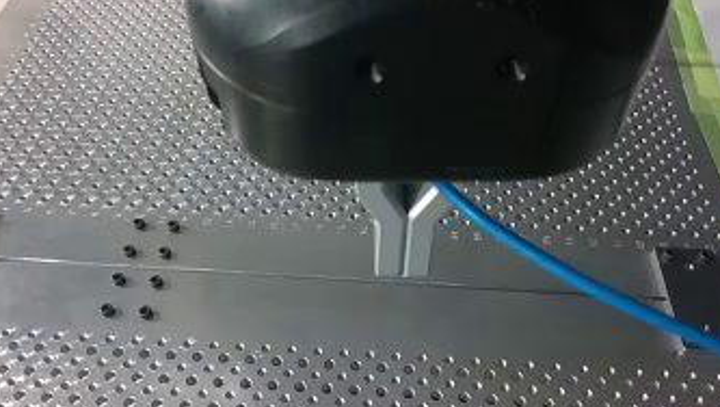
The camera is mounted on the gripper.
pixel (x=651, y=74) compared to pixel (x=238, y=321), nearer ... pixel (x=238, y=321)
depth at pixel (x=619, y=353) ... 19.7 inches
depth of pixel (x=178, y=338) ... 19.7 inches
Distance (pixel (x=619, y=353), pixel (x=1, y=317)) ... 18.9 inches
